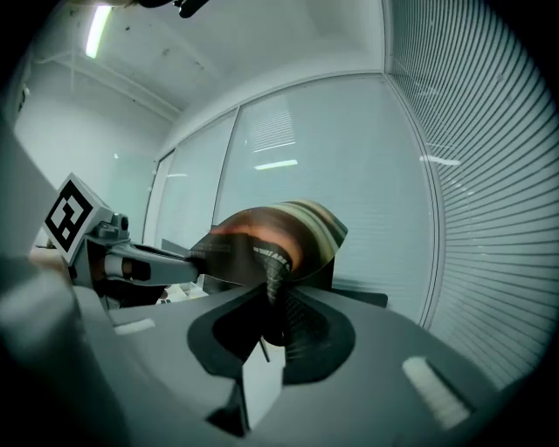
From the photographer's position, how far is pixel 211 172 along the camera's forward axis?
945 millimetres

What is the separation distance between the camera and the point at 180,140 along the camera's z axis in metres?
1.416

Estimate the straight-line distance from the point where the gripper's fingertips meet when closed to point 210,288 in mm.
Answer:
626

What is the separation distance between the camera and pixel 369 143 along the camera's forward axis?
503 millimetres

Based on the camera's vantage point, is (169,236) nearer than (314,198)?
No

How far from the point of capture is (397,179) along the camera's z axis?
0.437 metres

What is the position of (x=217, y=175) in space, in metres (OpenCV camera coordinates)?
(-0.446, -0.339, 0.901)

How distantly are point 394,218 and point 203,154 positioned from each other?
4.785 feet

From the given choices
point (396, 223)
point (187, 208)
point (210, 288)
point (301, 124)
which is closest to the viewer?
point (396, 223)

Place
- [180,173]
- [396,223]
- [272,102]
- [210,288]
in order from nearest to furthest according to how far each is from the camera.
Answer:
[396,223] < [210,288] < [272,102] < [180,173]

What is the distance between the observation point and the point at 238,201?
0.780 m

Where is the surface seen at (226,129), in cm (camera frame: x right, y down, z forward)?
(-44.8, -79.3, 97.4)

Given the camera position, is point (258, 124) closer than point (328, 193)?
No

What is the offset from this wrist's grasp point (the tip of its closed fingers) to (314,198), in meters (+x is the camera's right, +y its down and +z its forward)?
(0.170, -0.155, 0.482)

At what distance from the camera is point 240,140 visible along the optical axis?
87.0 cm

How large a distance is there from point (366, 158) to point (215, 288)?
0.921 m

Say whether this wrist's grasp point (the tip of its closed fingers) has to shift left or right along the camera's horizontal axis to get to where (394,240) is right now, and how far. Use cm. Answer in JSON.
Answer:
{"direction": "right", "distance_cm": 46.6}

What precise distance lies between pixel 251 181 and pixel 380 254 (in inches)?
29.22

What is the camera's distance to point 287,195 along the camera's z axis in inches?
25.43

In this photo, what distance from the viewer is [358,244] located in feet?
1.586

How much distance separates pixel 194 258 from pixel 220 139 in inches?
46.81

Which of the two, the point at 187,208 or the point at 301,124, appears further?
the point at 187,208

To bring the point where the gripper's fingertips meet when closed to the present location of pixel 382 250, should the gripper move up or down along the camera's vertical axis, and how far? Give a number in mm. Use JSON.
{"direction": "down", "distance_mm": 63}

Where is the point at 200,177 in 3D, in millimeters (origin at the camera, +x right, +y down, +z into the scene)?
(-668, -371, 1012)

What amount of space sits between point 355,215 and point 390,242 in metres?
0.181

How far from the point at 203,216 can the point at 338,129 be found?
3.378 ft

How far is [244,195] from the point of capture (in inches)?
30.09
